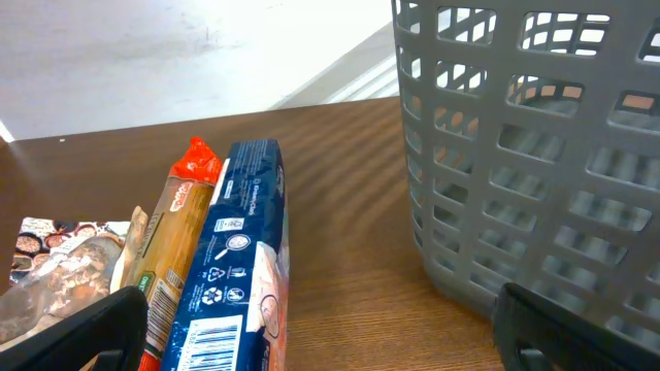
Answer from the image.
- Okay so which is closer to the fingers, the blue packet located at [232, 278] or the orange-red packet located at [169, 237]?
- My pick is the blue packet.
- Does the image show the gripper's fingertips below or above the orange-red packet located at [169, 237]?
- In the image, the gripper's fingertips are below the orange-red packet located at [169, 237].
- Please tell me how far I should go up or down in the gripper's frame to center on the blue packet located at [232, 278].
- It's 7.8 cm down in the gripper's frame.
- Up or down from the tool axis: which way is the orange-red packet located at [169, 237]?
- Go down.
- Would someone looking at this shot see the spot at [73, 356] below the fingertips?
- Yes.
